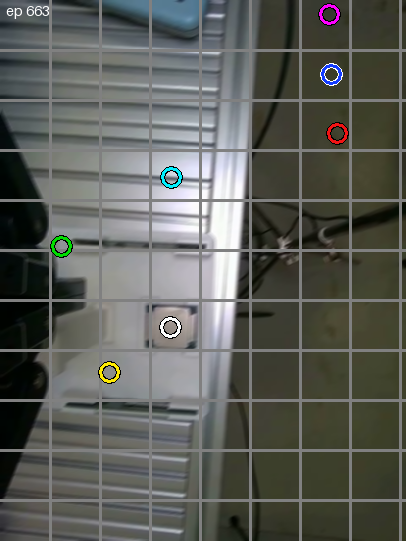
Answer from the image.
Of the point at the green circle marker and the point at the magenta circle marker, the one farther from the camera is the point at the magenta circle marker.
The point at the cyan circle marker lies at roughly 0.362 meters from the camera.
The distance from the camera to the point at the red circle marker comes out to 1.198 meters.
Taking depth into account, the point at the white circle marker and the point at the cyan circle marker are 0.160 meters apart.
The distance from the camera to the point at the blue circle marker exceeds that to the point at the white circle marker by 0.854 meters.
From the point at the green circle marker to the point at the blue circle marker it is 1.250 meters.
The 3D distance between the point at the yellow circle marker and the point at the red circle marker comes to 1.197 meters.
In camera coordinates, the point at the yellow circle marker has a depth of 0.356 meters.
